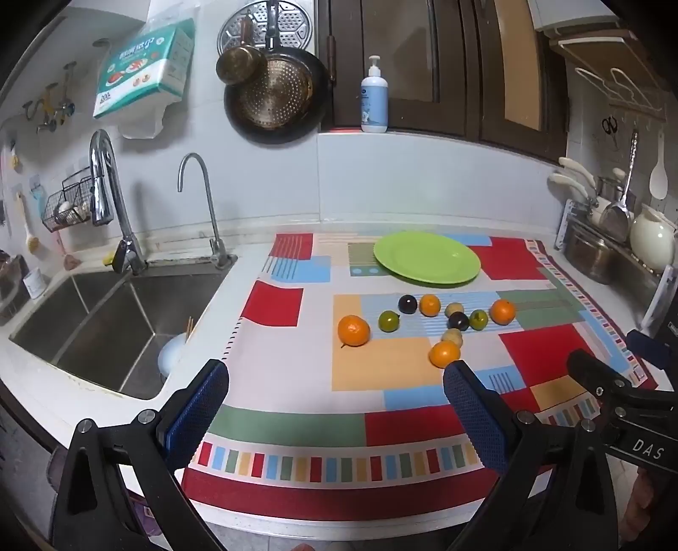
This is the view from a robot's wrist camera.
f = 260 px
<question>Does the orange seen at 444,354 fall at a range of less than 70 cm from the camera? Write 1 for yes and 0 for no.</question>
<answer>1</answer>
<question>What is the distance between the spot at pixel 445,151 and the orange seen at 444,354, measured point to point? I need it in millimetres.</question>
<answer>456 mm</answer>
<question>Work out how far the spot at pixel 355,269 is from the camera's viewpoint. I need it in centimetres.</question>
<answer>48.0 cm</answer>
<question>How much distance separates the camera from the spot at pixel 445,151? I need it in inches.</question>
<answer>19.3 in</answer>
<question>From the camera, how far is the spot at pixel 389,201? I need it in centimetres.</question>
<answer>56.4 cm</answer>
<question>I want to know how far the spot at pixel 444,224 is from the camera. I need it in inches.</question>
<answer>22.6 in</answer>
